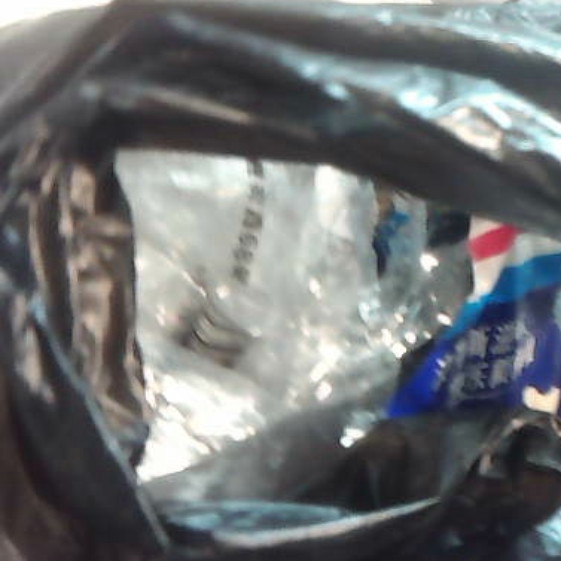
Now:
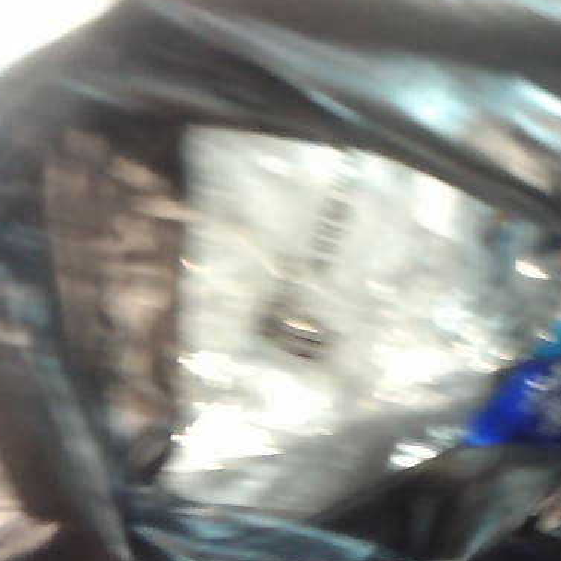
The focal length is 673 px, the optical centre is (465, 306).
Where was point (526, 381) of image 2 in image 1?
[436, 360]
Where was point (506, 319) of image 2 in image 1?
[408, 307]
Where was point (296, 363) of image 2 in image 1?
[222, 370]
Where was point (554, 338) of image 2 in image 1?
[452, 319]
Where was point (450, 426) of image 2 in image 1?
[368, 410]
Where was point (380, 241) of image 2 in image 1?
[288, 245]
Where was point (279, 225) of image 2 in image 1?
[190, 238]
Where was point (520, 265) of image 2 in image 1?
[417, 255]
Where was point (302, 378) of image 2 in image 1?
[230, 384]
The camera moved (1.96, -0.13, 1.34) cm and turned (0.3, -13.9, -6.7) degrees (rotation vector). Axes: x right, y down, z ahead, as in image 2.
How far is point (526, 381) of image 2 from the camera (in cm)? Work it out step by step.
Same point in image 1: (436, 360)
Lens distortion: small
Without the rotation = (436, 360) rotated by (-0.3, 13.9, 6.7) degrees = (594, 370)
Parallax in x = 594 - 526 = 68 px
Pixels from centre = 594 - 465 = 129 px
Depth = (focal length * move right - pixels from centre * move ahead) / parallax = (673 * 1.96 - 129 * 1.34) / 68 = (1319.08 - 172.86) / 68 = 1146.22 / 68 = 16.9 cm
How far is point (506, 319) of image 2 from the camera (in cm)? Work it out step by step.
Same point in image 1: (408, 307)
Lens distortion: small
Without the rotation = (408, 307) rotated by (-0.3, 13.9, 6.7) degrees = (572, 313)
Parallax in x = 572 - 506 = 66 px
Pixels from centre = 572 - 465 = 107 px
Depth = (focal length * move right - pixels from centre * move ahead) / parallax = (673 * 1.96 - 107 * 1.34) / 66 = (1319.08 - 143.38) / 66 = 1175.7 / 66 = 17.8 cm
